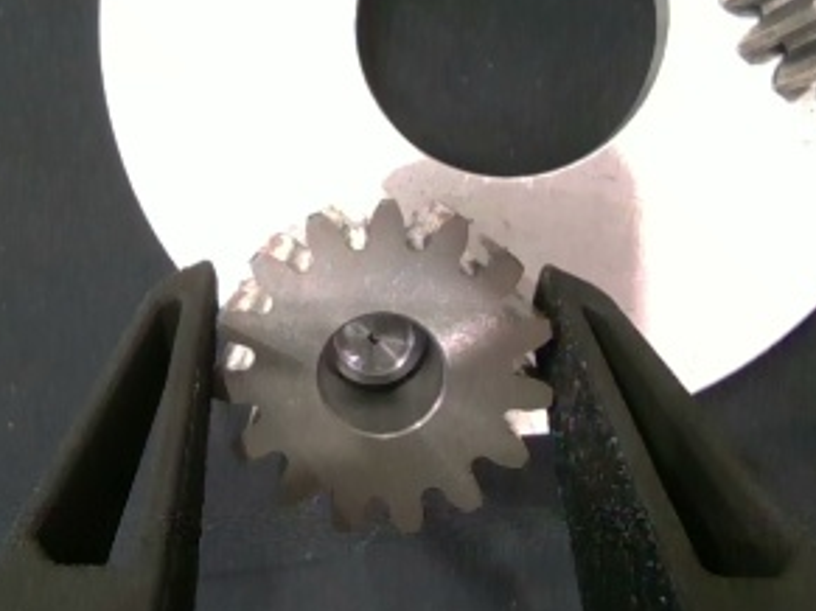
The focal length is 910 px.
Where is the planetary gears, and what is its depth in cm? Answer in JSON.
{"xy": [388, 368], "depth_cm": 11.4}
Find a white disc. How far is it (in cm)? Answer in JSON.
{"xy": [239, 74], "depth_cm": 15.6}
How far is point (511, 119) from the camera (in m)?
0.159
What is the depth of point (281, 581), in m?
0.170
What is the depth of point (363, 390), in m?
0.115
